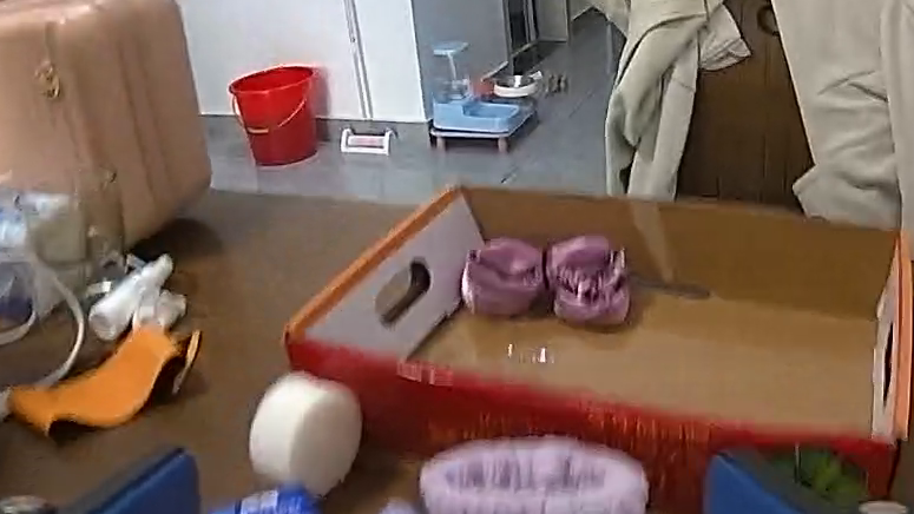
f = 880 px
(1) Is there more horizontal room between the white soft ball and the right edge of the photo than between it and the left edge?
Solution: yes
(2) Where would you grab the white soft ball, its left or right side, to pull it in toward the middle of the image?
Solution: right
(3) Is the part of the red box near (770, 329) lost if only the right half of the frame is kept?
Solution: no
